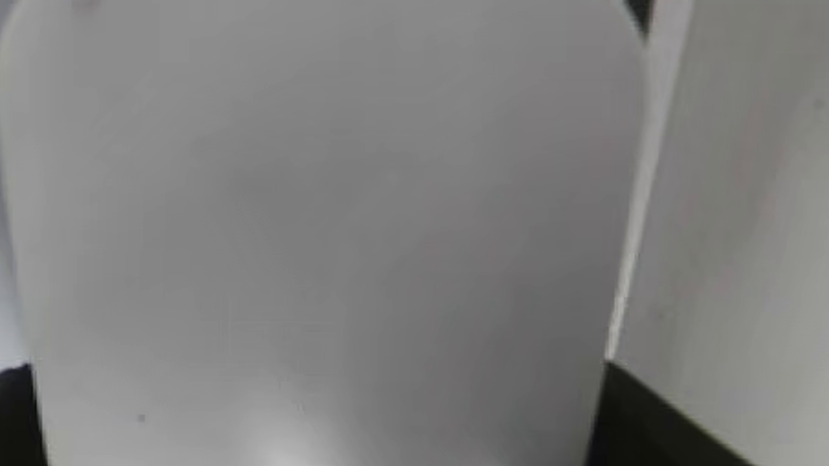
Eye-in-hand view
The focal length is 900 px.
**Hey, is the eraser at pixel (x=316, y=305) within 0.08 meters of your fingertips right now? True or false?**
True.

